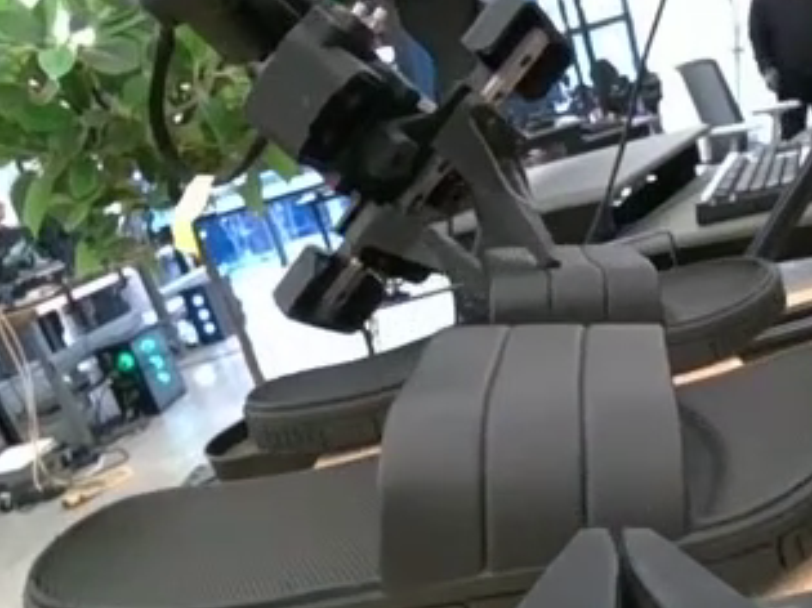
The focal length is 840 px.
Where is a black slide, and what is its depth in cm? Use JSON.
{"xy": [346, 568], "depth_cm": 21.6}
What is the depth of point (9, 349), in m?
3.829
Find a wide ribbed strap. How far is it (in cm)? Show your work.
Position in the image: (534, 418)
Opposite edges: (382, 460), (678, 440)
Size in the image = √((678 - 382)² + (460 - 440)²) = 297 px
Physical size ≈ 7.0 cm
Distance = focal length × physical size / size in the image = 840 × 7.0 / 297 = 19.8 cm
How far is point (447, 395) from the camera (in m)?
0.213
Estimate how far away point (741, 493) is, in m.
0.210
